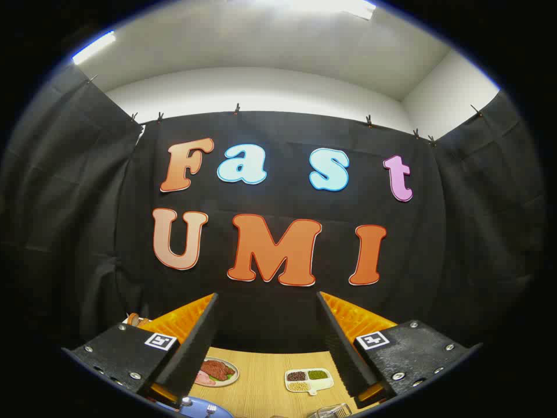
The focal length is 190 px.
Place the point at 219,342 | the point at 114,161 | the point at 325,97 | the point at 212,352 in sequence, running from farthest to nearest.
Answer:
1. the point at 325,97
2. the point at 114,161
3. the point at 219,342
4. the point at 212,352

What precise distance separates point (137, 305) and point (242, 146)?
3.583 feet

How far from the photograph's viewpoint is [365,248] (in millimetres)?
739

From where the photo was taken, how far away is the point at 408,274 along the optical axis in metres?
0.71

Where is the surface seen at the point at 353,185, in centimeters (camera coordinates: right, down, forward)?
(34.0, -12.4, 80.9)

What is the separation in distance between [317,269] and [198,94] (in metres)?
1.82

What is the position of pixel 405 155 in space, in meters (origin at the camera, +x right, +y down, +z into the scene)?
(0.726, -0.357, 0.867)

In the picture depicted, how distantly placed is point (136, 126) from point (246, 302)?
4.294 ft

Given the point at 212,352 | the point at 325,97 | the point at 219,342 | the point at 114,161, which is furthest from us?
the point at 325,97

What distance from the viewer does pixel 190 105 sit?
4.175 feet

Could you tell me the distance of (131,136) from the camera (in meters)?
0.82

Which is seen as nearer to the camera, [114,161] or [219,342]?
[219,342]

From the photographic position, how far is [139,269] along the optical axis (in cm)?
69.8

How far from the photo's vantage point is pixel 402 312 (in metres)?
0.66

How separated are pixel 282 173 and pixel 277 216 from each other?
0.22 meters

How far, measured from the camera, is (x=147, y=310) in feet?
2.18

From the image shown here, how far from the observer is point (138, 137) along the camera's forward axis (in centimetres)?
86.4

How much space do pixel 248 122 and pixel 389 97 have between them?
1829mm

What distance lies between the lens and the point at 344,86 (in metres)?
1.50

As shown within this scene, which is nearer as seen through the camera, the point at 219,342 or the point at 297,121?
the point at 219,342

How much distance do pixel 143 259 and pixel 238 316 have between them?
0.54 m

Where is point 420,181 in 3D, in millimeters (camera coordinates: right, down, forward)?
(782, -183, 825)
